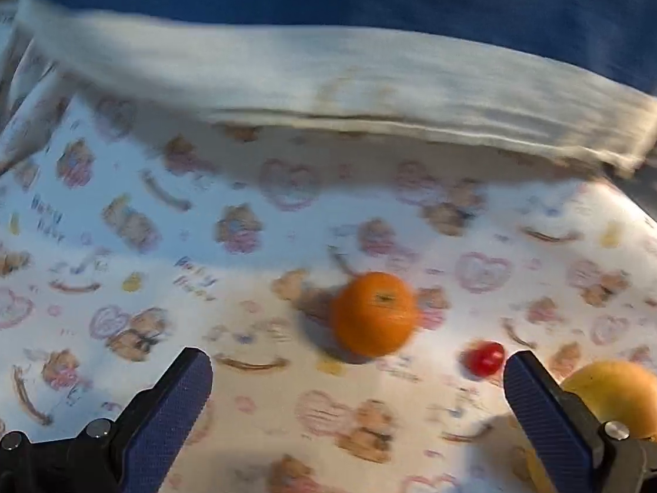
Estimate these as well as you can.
[request] From the camera's viewpoint, would 'go right of the red cherry tomato @ (486, 359)' be a good hint for finding the orange @ (374, 316)? Answer in JSON.
[reply] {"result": "no"}
[request] Which way, right or left in the camera view, would the orange @ (374, 316) need to slide to close the horizontal gap with the red cherry tomato @ (486, 359)? Answer in JSON.
[reply] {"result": "right"}
